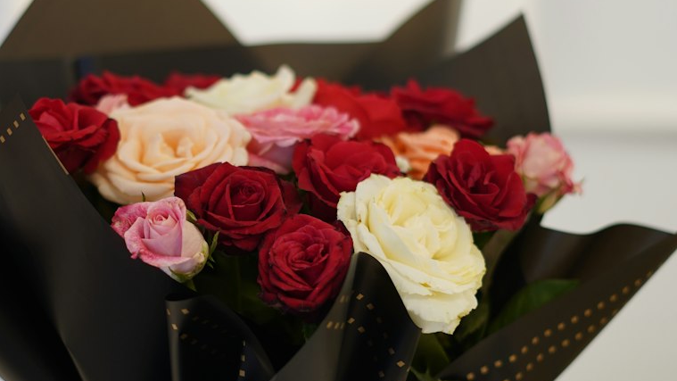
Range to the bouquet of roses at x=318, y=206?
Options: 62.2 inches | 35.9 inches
35.9 inches
